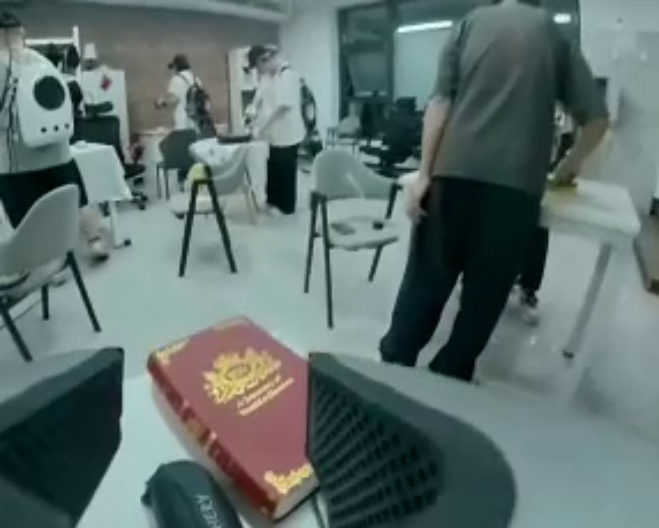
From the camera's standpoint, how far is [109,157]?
2.05m

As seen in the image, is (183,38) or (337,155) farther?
(183,38)

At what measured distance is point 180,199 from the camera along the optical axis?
6.795ft

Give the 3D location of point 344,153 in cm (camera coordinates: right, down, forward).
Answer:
(10.1, -60.3, 190.2)

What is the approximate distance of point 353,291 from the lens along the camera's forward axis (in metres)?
2.09

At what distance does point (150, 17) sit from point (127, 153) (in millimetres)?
2040

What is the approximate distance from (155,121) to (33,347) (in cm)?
381.4

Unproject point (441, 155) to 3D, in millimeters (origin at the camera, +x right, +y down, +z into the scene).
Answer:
(343, -307, 1033)

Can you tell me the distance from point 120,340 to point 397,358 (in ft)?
4.03

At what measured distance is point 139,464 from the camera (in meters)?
0.35

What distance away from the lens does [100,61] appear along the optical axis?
124.23 inches

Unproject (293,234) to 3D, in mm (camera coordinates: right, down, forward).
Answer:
(-281, -238, 2832)

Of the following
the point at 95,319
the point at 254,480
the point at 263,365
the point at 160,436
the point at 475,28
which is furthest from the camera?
the point at 95,319

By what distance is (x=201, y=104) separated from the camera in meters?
3.66

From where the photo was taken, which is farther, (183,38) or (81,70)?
(183,38)

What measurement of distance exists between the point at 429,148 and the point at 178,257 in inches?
74.97

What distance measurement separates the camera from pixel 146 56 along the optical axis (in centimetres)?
362.7

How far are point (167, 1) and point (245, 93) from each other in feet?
6.15

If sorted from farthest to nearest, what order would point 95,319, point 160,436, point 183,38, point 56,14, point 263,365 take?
point 183,38 → point 56,14 → point 95,319 → point 263,365 → point 160,436

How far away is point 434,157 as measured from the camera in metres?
1.06

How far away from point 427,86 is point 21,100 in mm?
4969

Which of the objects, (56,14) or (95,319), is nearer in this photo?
(95,319)

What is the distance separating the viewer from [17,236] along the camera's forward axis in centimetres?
82.9
